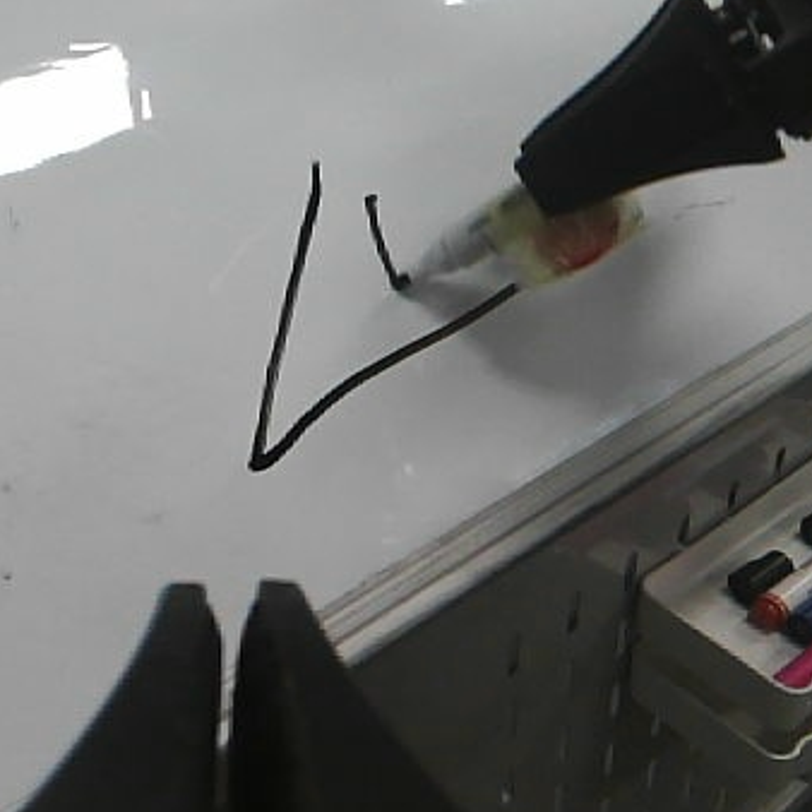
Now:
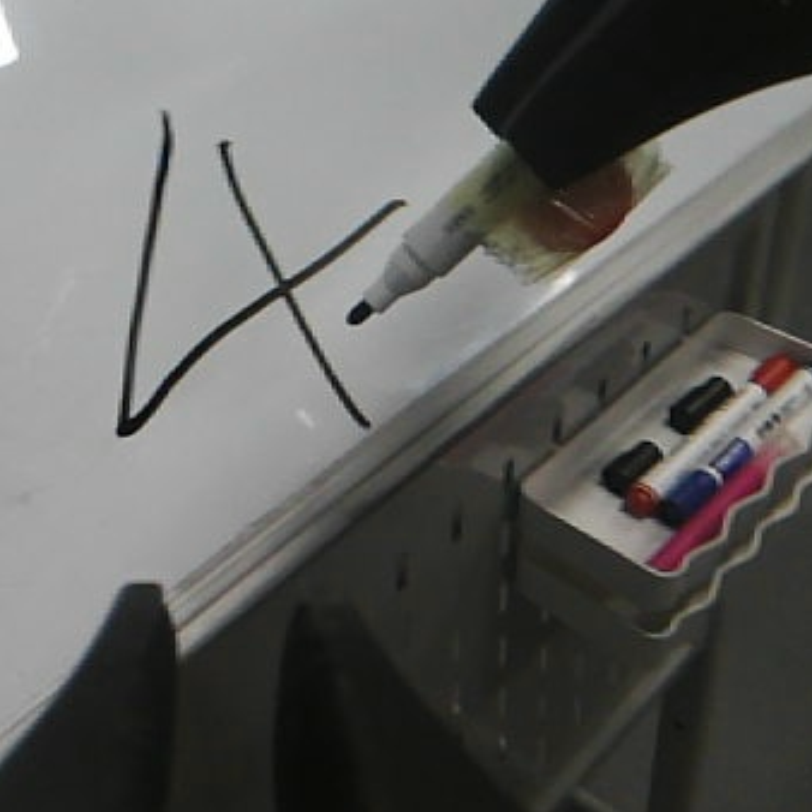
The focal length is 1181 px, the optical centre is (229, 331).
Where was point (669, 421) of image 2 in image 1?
[801, 533]
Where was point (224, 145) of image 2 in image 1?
[370, 199]
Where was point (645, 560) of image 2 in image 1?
[771, 674]
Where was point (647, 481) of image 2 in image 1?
[776, 593]
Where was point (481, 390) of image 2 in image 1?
[615, 466]
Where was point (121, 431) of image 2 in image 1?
[253, 465]
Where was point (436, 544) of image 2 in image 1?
[549, 631]
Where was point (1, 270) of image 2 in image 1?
[151, 298]
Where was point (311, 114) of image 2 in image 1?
[459, 179]
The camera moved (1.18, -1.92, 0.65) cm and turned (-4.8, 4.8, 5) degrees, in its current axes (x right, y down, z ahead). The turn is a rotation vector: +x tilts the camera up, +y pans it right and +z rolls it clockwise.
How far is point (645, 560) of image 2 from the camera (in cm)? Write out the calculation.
Same point in image 1: (771, 674)
Lens distortion: small
With the camera's turn undone = (771, 674) rotated by (4.8, -4.8, -5) degrees = (669, 518)
Shift in y = 518 − 560 = -42 px
Pixels from centre = 518 − 331 = 187 px
Depth = (focal length × move down − pixels from centre × move ahead) ÷ shift = (1181 × (-1.92) − 187 × 0.65) ÷ (-42) = (-2267.52 − 121.55) ÷ (-42) = -2389.07 ÷ (-42) = 56.9 cm
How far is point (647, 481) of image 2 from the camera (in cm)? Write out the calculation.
Same point in image 1: (776, 593)
Lens distortion: small
With the camera's turn undone = (776, 593) rotated by (4.8, -4.8, -5) degrees = (669, 442)
Shift in y = 442 − 481 = -39 px
Pixels from centre = 442 − 331 = 111 px
Depth = (focal length × move down − pixels from centre × move ahead) ÷ shift = (1181 × (-1.92) − 111 × 0.65) ÷ (-39) = (-2267.52 − 72.15) ÷ (-39) = -2339.67 ÷ (-39) = 60.0 cm
